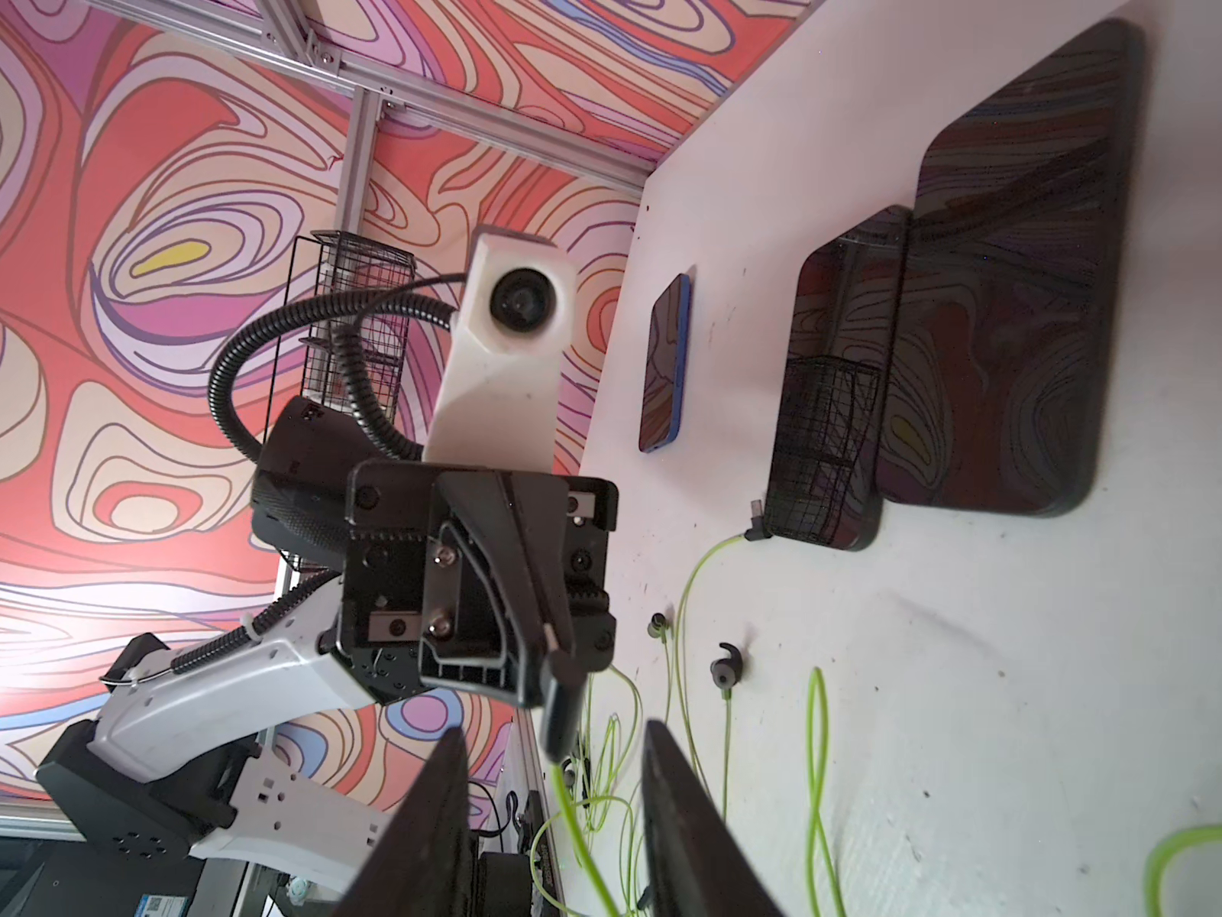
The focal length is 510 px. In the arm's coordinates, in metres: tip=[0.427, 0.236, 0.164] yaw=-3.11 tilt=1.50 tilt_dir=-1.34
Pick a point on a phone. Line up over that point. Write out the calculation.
Phone: pixel (670, 310)
Spot straight below the gripper: (1150, 858)
Error right in the picture ≈ -0.061 m
Error up in the picture ≈ 0.416 m
Picture right, in the arm's axes = (cos(yaw), sin(yaw)) = (cos(-3.11), sin(-3.11)) = (-1.000, -0.032)
Picture up, in the arm's axes = (-sin(yaw), cos(yaw)) = (0.032, -1.000)
Move = error right * picture right + error up * picture up = -0.061 * (-1.000, -0.032) + 0.416 * (0.032, -1.000) = (0.074, -0.414) m
Target = tip + move = (0.427, 0.236) + (0.074, -0.414) = (0.501, -0.178) m
Distance to move = sqrt(0.074^2 + (-0.414)^2) = 0.421 m
Lined up before the move (within 0.02 m)? 0.421 >= 0.02, so no
